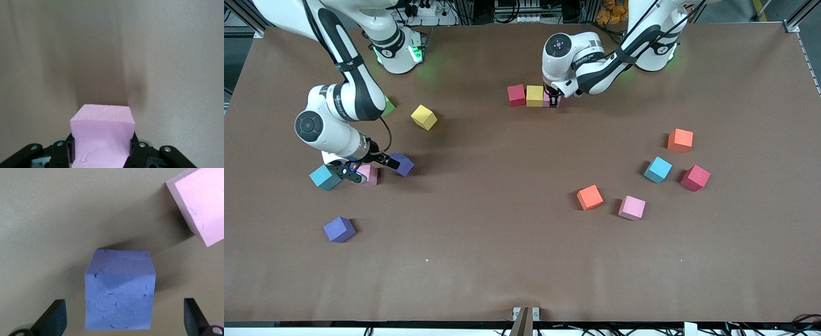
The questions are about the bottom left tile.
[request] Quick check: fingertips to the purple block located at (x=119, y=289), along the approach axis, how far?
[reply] Close to 0.5 inches.
